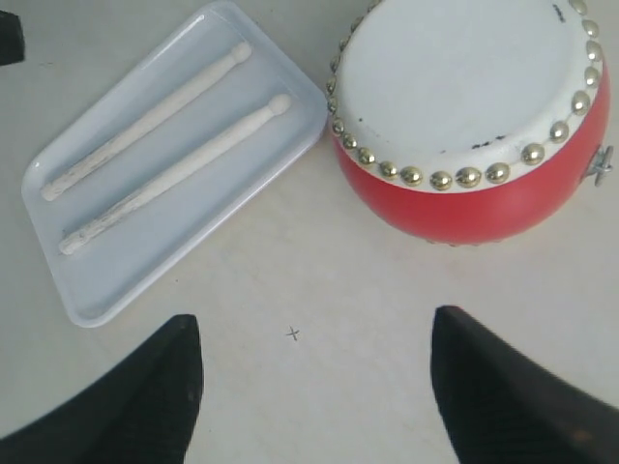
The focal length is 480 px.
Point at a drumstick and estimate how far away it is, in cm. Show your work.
Pixel: (220, 68)
Edge pixels: (44, 198), (250, 47)
Span in pixels = sqrt((250 - 44)**2 + (198 - 47)**2) = 255 px
Physical span ~ 22.8 cm
Distance from the camera = focal length * physical span / span in pixels = 480 * 22.8 / 255 = 42.9 cm
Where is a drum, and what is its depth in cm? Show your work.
Pixel: (469, 105)
Edge pixels: (330, 122), (606, 122)
Span in pixels = 606 - 330 = 276 px
Physical span ~ 12.5 cm
Distance from the camera = focal length * physical span / span in pixels = 480 * 12.5 / 276 = 21.7 cm
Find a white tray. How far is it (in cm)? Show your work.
Pixel: (98, 279)
Edge pixels: (46, 258), (282, 54)
Span in pixels = sqrt((282 - 46)**2 + (258 - 54)**2) = 312 px
Physical span ~ 26.1 cm
Distance from the camera = focal length * physical span / span in pixels = 480 * 26.1 / 312 = 40.2 cm
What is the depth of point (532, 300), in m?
0.265
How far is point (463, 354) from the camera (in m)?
0.097
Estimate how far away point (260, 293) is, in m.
0.328
